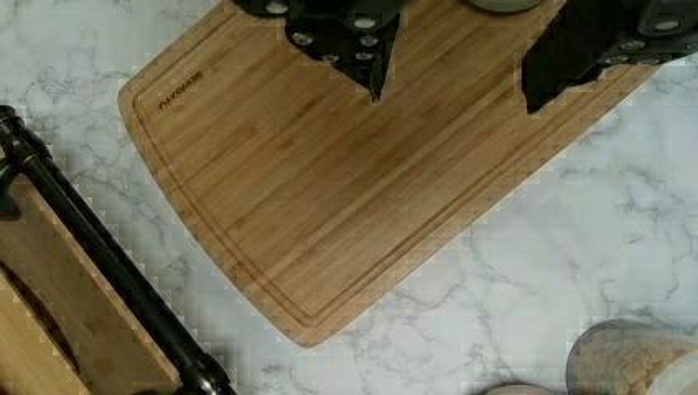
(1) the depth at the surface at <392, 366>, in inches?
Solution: The surface at <392, 366> lies at roughly 17.0 in from the camera.
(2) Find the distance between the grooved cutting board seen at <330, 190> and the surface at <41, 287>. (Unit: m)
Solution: The straight-line distance between the grooved cutting board seen at <330, 190> and the surface at <41, 287> is 0.228 m.
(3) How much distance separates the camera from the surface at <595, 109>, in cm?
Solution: The camera sees the surface at <595, 109> at a depth of 43.3 cm.
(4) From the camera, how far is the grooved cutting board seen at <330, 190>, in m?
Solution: The distance between the lens and the grooved cutting board seen at <330, 190> is 0.436 m.
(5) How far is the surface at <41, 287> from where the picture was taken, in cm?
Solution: The camera sees the surface at <41, 287> at a depth of 37.1 cm.
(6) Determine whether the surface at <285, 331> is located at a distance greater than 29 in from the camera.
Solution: nope
